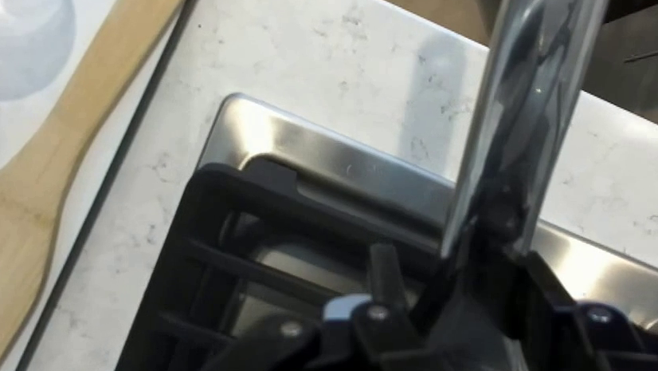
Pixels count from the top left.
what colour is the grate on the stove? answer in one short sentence the grate is black.
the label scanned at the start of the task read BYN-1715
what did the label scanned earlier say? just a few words it said BYN-1715
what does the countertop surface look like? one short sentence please it's pale with darker, marble-like marks.
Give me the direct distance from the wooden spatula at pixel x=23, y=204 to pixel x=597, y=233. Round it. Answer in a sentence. The distance of the wooden spatula at pixel x=23, y=204 from pixel x=597, y=233 is about 29 centimetres.
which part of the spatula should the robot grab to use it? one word handle
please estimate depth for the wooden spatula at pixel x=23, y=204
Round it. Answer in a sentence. The wooden spatula at pixel x=23, y=204 has a depth from the camera of 28 centimetres.
